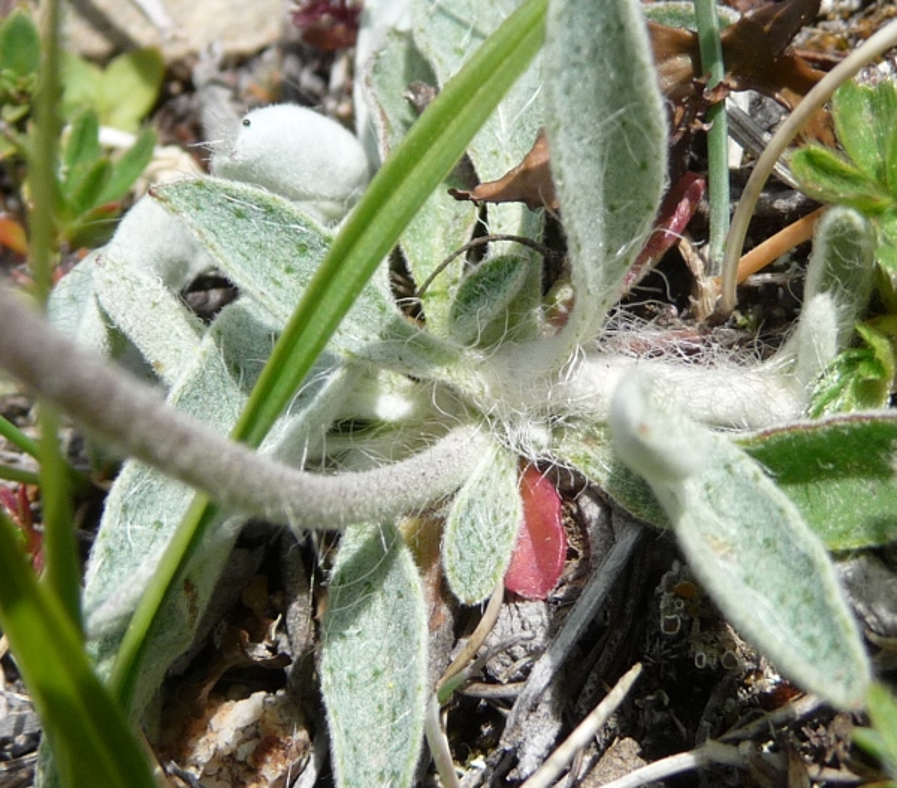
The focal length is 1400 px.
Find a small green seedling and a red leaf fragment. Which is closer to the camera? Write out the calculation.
Small green seedling: at (96, 181), depth ≈ 14.2 cm
Red leaf fragment: at (537, 539), depth ≈ 11.7 cm
Compare the depths: 11.7 < 14.2
Closer: red leaf fragment
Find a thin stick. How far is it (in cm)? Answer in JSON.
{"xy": [573, 627], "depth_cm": 11.4}
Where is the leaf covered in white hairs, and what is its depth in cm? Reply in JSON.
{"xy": [745, 543], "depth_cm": 9.9}
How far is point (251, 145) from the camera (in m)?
0.128
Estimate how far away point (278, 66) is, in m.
0.162
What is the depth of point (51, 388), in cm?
7.3
